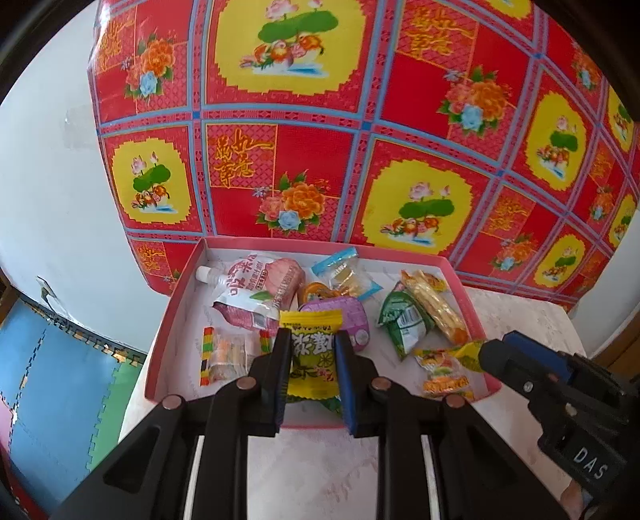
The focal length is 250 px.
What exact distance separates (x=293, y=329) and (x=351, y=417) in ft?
0.19

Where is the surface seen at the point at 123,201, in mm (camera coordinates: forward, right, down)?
(230, -231, -88)

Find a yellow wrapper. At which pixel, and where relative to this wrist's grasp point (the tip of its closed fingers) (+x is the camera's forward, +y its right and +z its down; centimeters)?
(310,356), offset (-1.6, 0.1, 0.6)

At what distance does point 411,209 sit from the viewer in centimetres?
22.5

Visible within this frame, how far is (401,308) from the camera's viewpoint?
198 millimetres

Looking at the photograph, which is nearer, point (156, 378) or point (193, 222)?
point (156, 378)

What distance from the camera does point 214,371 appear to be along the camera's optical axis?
0.523 ft

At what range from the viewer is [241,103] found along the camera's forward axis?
0.528 ft

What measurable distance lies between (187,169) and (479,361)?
0.28m

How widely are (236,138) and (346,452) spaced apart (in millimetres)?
266

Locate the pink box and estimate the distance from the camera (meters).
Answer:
[160,352], 0.150 meters

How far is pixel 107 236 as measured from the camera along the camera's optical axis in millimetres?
280

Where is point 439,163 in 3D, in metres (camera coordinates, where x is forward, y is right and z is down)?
(0.186, 0.119, -0.101)

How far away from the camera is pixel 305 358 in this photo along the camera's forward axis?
0.375 ft

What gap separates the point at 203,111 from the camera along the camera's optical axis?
16.4 cm

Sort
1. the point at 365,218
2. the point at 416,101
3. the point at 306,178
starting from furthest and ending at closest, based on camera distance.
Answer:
the point at 365,218 > the point at 306,178 > the point at 416,101

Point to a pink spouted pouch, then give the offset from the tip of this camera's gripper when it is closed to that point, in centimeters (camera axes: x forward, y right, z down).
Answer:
(256,288), offset (6.5, -4.3, -2.2)

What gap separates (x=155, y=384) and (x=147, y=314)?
36.9cm

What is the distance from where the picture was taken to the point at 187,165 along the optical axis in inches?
7.89

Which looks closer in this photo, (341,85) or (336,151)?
(341,85)
